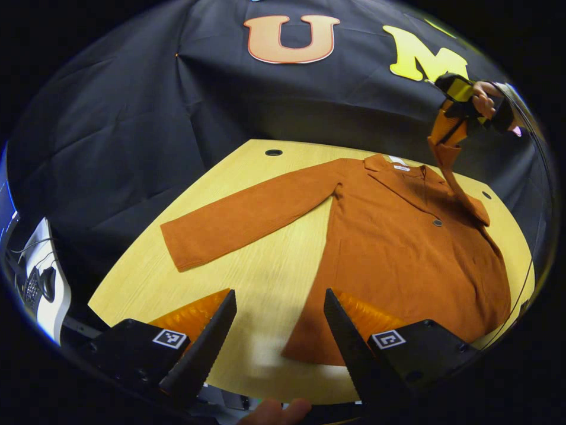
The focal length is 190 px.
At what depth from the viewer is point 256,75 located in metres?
0.44

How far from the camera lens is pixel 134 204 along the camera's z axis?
1.858ft

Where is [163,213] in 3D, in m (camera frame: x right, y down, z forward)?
(-0.233, 0.001, 0.319)

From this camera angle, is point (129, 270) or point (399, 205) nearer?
point (129, 270)

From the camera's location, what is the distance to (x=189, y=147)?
2.020 ft

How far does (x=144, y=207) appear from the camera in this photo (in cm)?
60.7

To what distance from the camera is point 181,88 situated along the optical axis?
1.530ft

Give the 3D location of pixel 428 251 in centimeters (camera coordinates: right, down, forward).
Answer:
(24.2, 7.2, 24.1)

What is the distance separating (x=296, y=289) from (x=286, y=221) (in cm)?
13.6

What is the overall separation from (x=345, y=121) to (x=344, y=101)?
0.257 feet

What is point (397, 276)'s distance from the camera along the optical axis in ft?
0.71

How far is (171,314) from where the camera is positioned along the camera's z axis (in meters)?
0.09

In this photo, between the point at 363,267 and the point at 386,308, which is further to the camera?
the point at 363,267

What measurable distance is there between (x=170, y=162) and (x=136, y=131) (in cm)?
20.2

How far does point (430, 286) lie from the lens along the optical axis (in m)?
0.19

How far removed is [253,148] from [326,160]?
245mm

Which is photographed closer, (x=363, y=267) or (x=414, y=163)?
(x=363, y=267)

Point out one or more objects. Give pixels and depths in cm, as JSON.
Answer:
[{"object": "rust-orange coat", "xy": [404, 260], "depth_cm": 23.6}]
